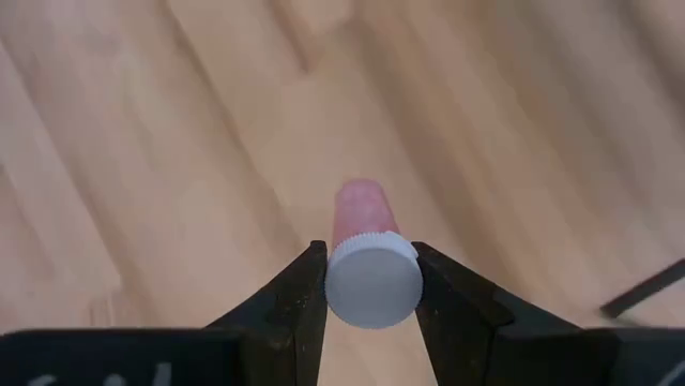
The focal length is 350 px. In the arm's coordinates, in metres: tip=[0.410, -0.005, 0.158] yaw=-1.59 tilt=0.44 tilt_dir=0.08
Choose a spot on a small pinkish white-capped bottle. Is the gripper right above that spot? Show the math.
Small pinkish white-capped bottle: at (364, 257)
Where the gripper would land: (374, 253)
Error right in the picture ≈ -0.004 m
Error up in the picture ≈ 0.001 m
Picture right, in the arm's axes = (cos(yaw), sin(yaw)) = (cos(-1.59), sin(-1.59)) = (-0.019, -1.000)
Picture up, in the arm's axes = (-sin(yaw), cos(yaw)) = (1.000, -0.019)
Move = error right × picture right + error up × picture up = -0.004 × (-0.019, -1.000) + 0.001 × (1.000, -0.019) = (0.001, 0.004) m
Target = tip + move = (0.410, -0.005) + (0.001, 0.004) = (0.411, -0.001) m
Distance to move = √(0.001² + 0.004²) = 0.004 m
Lined up (within 0.02 m)? 0.004 < 0.02, so yes
